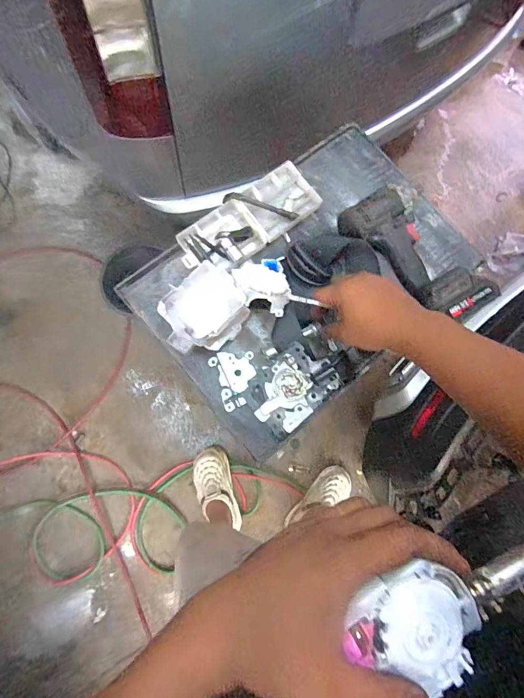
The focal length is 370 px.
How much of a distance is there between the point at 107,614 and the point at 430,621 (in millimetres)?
1321

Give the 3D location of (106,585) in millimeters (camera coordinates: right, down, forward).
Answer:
(-500, 760, 1231)

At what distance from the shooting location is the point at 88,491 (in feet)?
4.160

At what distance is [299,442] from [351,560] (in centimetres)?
112.8

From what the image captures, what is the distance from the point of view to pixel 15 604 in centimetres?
120.2

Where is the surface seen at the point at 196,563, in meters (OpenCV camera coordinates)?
(-0.121, 0.399, 0.707)

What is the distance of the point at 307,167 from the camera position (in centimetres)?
61.4

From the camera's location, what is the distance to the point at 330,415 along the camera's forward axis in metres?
1.368

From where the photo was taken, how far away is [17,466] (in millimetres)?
1306

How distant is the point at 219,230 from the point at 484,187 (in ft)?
5.156

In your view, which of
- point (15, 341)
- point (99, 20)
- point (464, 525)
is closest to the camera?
point (99, 20)

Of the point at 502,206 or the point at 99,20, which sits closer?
the point at 99,20

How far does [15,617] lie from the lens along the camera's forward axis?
3.923 feet

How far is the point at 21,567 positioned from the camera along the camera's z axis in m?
1.234

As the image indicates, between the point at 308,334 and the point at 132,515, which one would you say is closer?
the point at 308,334

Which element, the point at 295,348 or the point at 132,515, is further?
the point at 132,515

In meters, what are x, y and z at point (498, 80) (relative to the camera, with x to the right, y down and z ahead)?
(1.070, -1.220, 1.657)

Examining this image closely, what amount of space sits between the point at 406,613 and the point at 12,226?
1.860 metres

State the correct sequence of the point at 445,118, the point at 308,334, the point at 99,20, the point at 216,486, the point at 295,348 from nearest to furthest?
the point at 295,348 → the point at 308,334 → the point at 99,20 → the point at 216,486 → the point at 445,118

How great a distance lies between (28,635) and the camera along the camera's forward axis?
1202 millimetres

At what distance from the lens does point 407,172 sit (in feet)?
5.397

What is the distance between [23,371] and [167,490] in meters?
0.751

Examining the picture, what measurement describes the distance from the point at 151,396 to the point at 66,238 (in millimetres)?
749
